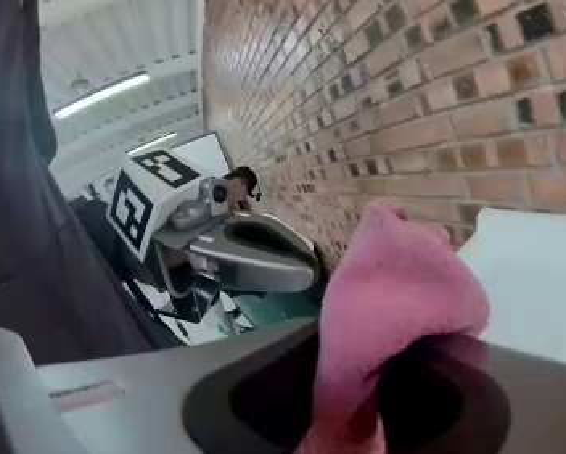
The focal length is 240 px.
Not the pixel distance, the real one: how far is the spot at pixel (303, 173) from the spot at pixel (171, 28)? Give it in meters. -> 2.971 meters
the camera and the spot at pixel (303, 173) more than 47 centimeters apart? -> yes
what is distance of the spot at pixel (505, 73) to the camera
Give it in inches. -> 8.4 inches
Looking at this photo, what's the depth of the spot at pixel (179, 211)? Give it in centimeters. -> 20.7 centimeters
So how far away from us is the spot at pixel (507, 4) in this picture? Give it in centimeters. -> 15.4 centimeters
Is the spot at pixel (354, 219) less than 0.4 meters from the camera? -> no
